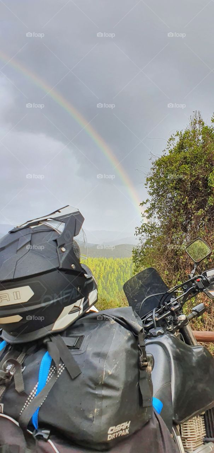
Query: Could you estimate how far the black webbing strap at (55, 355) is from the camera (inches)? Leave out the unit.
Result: 36.9
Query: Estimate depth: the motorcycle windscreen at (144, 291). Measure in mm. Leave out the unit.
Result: 1506
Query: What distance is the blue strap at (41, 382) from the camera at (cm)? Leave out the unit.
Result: 92.3
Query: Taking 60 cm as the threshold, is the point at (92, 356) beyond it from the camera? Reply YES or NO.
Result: YES
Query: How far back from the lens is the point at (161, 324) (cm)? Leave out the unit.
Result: 133.1
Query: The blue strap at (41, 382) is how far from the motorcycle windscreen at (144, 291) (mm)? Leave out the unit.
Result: 671
